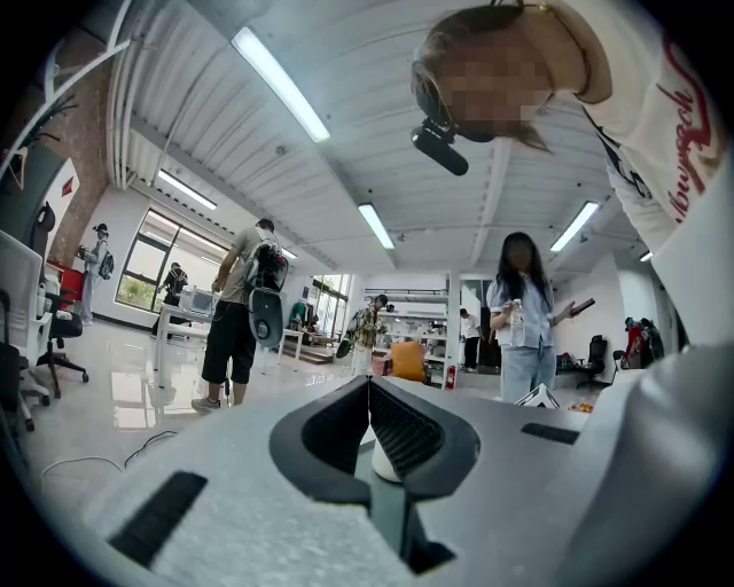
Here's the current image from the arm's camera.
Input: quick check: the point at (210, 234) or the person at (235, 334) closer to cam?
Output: the person at (235, 334)
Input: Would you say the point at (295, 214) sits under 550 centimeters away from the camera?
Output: yes
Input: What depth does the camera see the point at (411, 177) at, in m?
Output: 1.957 meters
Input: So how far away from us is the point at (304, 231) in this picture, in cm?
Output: 352.5 centimeters
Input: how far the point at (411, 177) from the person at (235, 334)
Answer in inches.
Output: 99.6 inches
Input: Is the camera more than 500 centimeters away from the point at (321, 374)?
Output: no
